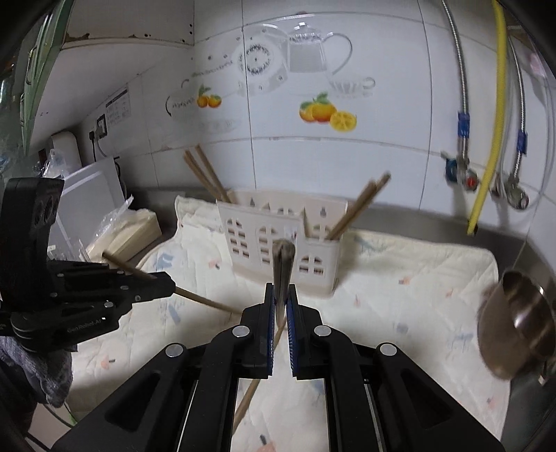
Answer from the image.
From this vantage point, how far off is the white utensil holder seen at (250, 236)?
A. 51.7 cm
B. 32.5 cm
B
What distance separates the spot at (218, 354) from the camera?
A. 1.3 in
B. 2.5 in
B
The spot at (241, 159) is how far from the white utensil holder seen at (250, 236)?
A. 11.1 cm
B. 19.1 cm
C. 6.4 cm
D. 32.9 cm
B
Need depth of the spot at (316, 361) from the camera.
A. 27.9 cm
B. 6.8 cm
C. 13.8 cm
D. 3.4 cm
B
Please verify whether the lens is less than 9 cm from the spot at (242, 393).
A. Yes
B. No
B
